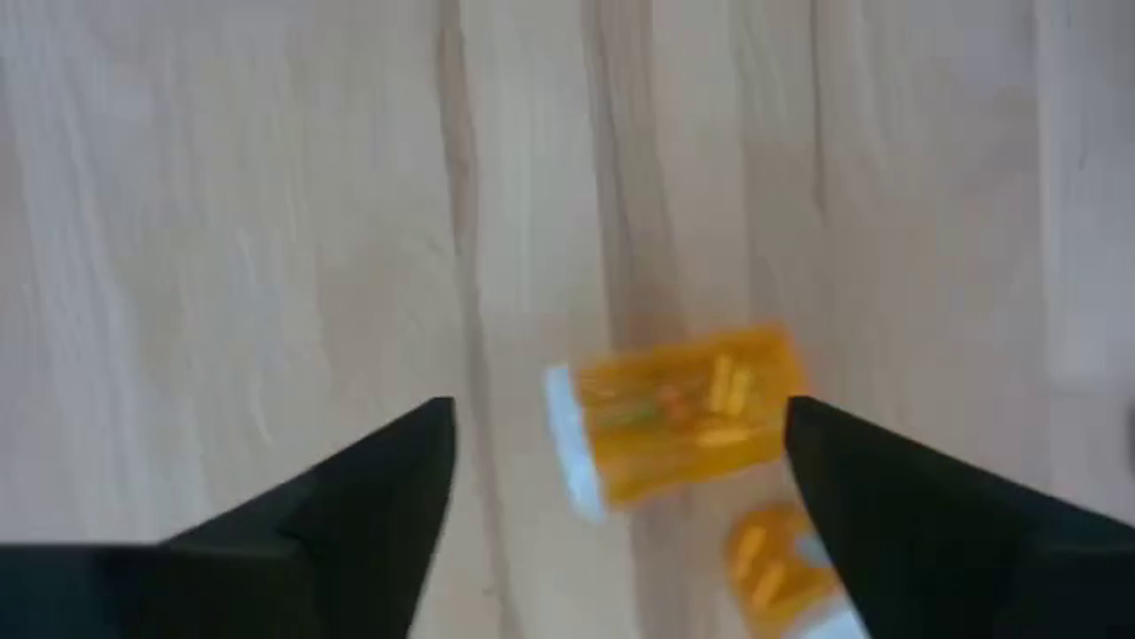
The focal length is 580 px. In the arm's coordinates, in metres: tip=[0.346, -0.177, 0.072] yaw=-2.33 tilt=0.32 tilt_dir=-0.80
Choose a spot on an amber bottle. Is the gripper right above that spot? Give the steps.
Amber bottle: at (674, 418)
Spot straight below the gripper: (603, 379)
Offset right in the image ~ 0.022 m
Offset up in the image ~ -0.011 m
Image right, in the arm's axes = (cos(yaw), sin(yaw)) = (cos(-2.33), sin(-2.33)) = (-0.688, -0.725)
Image up, in the arm's axes = (-sin(yaw), cos(yaw)) = (0.725, -0.688)
Move = offset right * image right + offset up * image up = 0.022 * (-0.688, -0.725) + (-0.011) * (0.725, -0.688) = (-0.023, -0.008) m
New position = tip + move = (0.346, -0.177) + (-0.023, -0.008) = (0.323, -0.185) m
Distance to move = sqrt((-0.023)**2 + (-0.008)**2) = 0.024 m
Lined up (within 0.02 m)? 0.024 >= 0.02, so no
